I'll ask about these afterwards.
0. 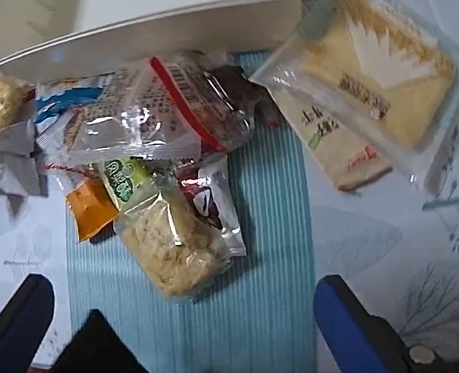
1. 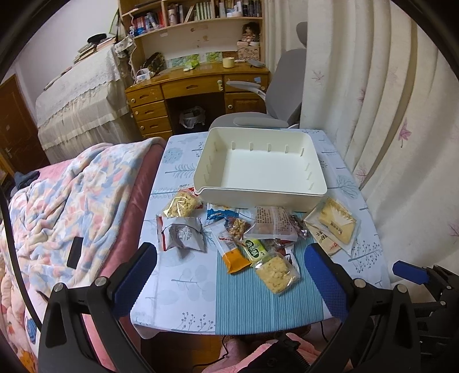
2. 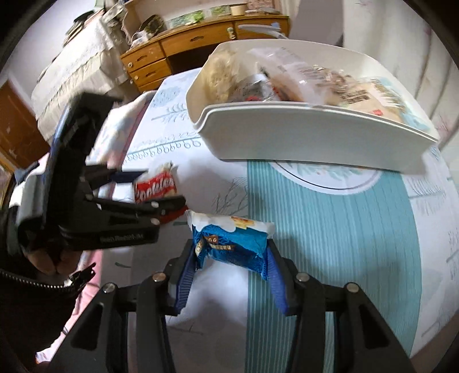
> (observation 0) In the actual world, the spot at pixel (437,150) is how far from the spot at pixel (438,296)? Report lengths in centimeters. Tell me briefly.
Roughly 11.0 cm.
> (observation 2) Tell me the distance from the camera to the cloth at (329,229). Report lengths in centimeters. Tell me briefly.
Its depth is about 15.9 cm.
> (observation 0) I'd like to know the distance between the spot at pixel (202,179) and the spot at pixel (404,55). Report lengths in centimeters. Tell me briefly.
approx 18.3 cm
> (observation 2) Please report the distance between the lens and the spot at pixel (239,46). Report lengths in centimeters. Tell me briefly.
I'd estimate 24.1 cm.
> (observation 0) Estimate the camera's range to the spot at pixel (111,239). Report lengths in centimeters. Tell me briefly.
That's 31.9 cm.
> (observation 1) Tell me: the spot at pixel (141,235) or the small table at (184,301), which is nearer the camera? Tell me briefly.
The small table at (184,301), by the look of it.
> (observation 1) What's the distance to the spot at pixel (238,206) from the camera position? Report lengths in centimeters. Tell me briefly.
It's about 44.8 cm away.
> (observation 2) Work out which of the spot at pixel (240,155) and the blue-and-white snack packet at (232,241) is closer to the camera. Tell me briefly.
Going with the blue-and-white snack packet at (232,241).
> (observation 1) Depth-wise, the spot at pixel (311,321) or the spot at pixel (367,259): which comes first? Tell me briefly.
It's the spot at pixel (311,321).
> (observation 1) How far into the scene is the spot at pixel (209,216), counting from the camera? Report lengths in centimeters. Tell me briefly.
Around 42.1 cm.
